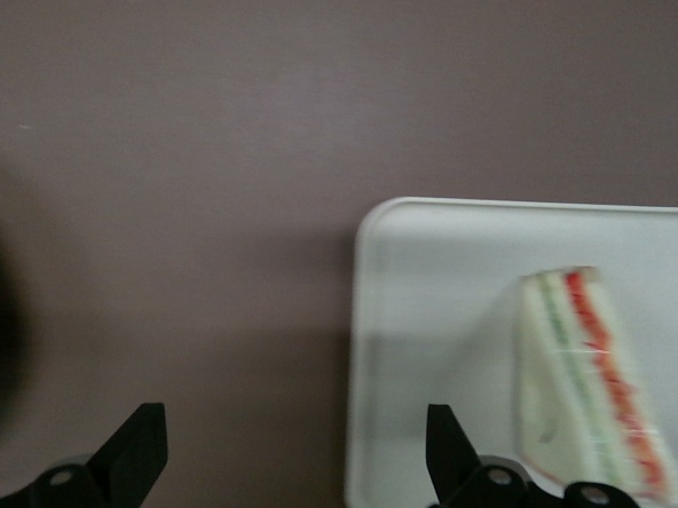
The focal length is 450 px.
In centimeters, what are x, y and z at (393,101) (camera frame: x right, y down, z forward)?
(3.6, -10.3, 30.2)

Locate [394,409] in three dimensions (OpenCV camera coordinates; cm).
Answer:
(4.2, 11.9, 33.7)

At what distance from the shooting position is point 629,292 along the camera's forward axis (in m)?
0.314

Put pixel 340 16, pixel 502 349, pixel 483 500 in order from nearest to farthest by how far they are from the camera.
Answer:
pixel 483 500, pixel 340 16, pixel 502 349

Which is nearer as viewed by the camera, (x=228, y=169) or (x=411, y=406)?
(x=228, y=169)

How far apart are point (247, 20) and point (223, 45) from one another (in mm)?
23

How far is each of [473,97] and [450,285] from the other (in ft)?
0.422

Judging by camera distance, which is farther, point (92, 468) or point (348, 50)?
point (348, 50)

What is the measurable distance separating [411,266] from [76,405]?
0.957 ft

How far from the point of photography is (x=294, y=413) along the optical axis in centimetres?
34.6

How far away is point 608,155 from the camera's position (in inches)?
11.86

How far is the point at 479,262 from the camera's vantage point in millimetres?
316

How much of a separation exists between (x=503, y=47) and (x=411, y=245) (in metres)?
0.142

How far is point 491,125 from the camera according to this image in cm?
30.2

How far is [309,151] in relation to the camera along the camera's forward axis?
1.020 ft

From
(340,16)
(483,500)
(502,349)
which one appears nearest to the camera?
(483,500)

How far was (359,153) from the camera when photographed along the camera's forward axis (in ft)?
1.015

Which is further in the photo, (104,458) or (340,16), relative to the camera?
(340,16)

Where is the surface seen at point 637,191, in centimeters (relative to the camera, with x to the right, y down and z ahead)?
(20.2, -4.2, 30.4)

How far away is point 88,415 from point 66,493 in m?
0.305

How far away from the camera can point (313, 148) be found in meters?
0.310

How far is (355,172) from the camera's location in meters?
0.311

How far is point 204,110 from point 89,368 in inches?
8.73
